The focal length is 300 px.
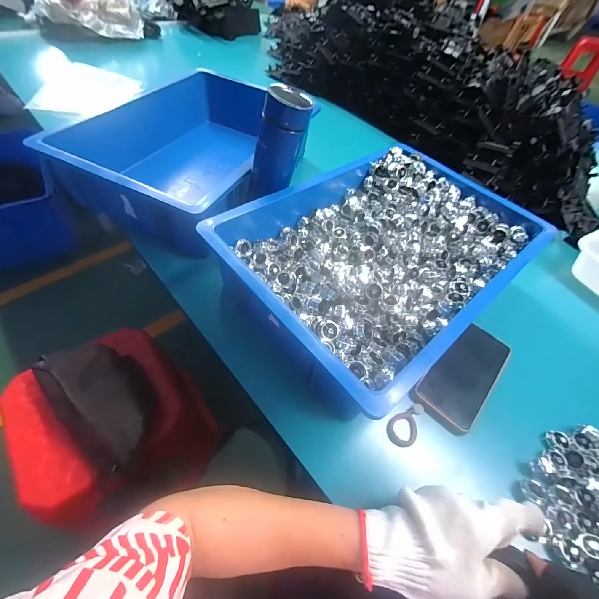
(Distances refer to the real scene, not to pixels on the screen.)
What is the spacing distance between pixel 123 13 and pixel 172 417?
1440 mm

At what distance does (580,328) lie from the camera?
2.072 feet

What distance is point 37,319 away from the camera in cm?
122.3

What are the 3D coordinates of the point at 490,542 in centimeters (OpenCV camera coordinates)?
(15.5, 19.8, 24.6)

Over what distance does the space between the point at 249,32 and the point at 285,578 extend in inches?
77.32

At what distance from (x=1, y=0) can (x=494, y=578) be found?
2.146 meters

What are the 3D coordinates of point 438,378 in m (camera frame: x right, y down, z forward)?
(0.189, 0.107, 0.413)

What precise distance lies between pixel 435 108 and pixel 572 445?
2.654 ft

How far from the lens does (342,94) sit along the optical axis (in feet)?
3.334

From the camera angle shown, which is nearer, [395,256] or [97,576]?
[97,576]

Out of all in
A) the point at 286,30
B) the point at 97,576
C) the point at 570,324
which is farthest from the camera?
the point at 286,30

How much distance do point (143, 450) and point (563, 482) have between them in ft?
2.105

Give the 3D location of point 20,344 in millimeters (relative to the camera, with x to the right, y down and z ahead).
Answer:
(-1086, 175, 1183)

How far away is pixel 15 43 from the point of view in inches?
45.01

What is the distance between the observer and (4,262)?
4.681 feet

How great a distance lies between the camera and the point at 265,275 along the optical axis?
45.0cm

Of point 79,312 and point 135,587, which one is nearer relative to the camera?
point 135,587

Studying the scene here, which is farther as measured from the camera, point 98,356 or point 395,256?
point 98,356

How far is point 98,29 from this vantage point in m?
1.095

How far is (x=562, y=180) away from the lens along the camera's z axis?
2.109 feet

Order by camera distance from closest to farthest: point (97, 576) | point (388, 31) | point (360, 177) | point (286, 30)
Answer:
point (97, 576), point (360, 177), point (388, 31), point (286, 30)

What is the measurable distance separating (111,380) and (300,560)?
0.455 m

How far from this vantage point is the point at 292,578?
588mm
